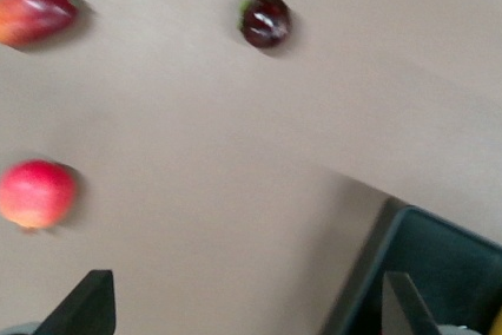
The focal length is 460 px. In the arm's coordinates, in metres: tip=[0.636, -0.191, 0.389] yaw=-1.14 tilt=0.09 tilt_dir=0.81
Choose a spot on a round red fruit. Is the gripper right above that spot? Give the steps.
Round red fruit: pixel (37, 195)
Spot straight below the gripper: (281, 173)
Offset right in the picture ~ -0.272 m
Offset up in the picture ~ -0.014 m
Picture right, in the arm's axes = (cos(yaw), sin(yaw)) = (cos(-1.14), sin(-1.14)) = (0.418, -0.909)
Picture up, in the arm's axes = (-sin(yaw), cos(yaw)) = (0.909, 0.418)
Move = offset right * picture right + offset up * picture up = -0.272 * (0.418, -0.909) + (-0.014) * (0.909, 0.418) = (-0.126, 0.241) m
Goal = tip + move = (0.636, -0.191) + (-0.126, 0.241) = (0.510, 0.050) m
Distance to move = sqrt((-0.126)**2 + 0.241**2) = 0.272 m
Lined up (within 0.02 m)? 0.272 >= 0.02, so no
